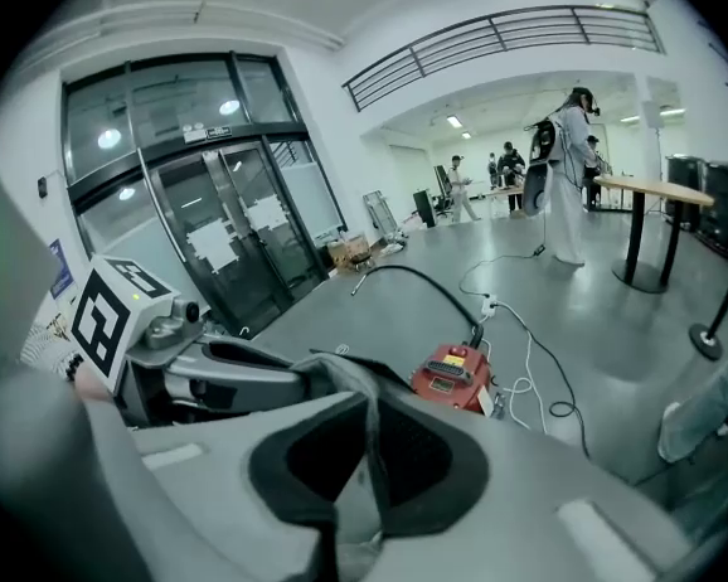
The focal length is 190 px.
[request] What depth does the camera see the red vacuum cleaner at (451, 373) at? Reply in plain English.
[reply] It's roughly 0.46 m from the lens.
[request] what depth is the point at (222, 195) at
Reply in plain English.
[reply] 1.97 m, roughly.
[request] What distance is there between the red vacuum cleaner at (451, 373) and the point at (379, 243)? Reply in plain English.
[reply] Straight line: 3.54 m.
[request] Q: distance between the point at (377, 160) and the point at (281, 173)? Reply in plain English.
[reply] About 2.31 m, straight-line.
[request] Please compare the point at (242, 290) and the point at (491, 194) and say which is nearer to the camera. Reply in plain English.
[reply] The point at (242, 290) is nearer.
